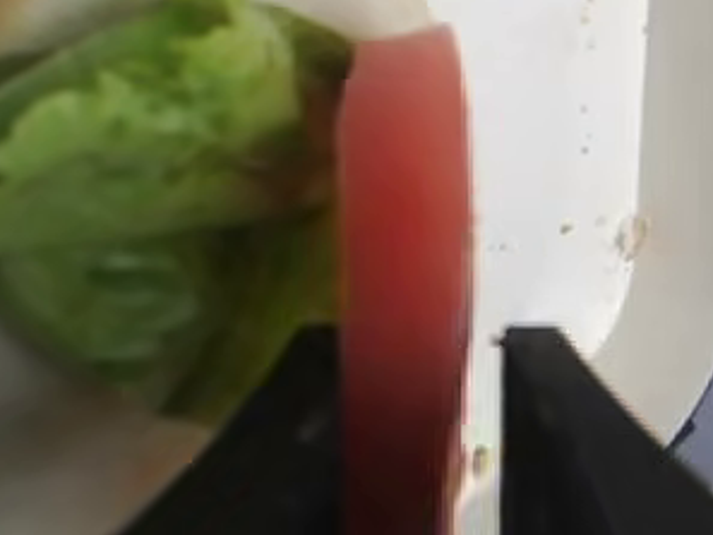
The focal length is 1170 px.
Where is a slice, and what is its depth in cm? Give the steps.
Location: (397, 363)
Edges: (340, 397), (465, 398)
Size in pixels = sqrt((465 - 340)^2 + (398 - 397)^2) = 125 px
Actual size ≈ 1.1 cm
Distance = focal length * actual size / size in pixels = 1170 * 1.1 / 125 = 10.3 cm
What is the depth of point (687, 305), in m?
0.277
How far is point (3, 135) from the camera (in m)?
0.094
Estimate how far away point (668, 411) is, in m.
0.271
